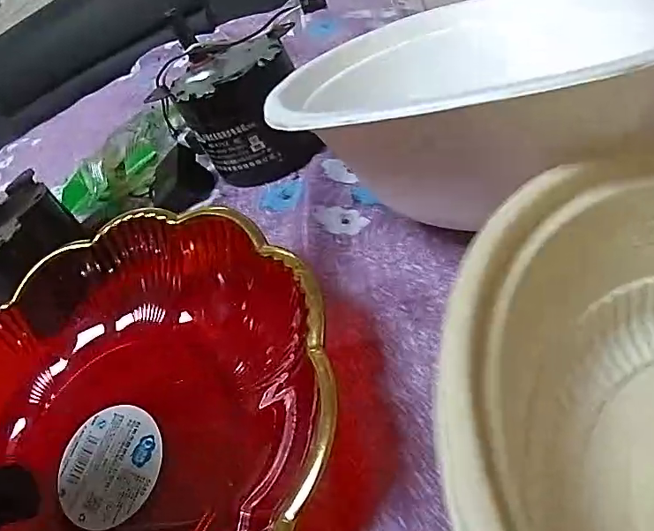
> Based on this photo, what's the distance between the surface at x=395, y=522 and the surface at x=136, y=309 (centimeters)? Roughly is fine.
distance from the surface at x=395, y=522 to the surface at x=136, y=309 is roughly 12 cm
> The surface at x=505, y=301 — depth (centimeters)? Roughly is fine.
The surface at x=505, y=301 appears at a camera distance of 10 cm.
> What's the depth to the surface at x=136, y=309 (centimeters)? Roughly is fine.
The photo places the surface at x=136, y=309 at a depth of 18 cm.
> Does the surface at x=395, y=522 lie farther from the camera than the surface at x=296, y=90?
No.
